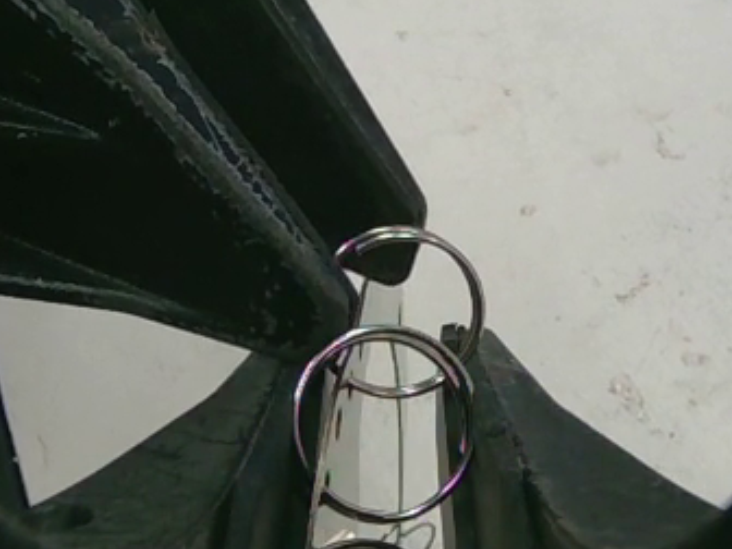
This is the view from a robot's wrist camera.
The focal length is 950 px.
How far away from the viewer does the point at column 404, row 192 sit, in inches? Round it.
5 inches

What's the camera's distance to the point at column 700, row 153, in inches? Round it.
17 inches

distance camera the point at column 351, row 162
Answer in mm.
124 millimeters

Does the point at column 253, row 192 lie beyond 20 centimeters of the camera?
Nope

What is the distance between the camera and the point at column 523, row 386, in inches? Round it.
4 inches

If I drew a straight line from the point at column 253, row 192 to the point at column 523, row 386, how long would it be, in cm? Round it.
4 centimeters

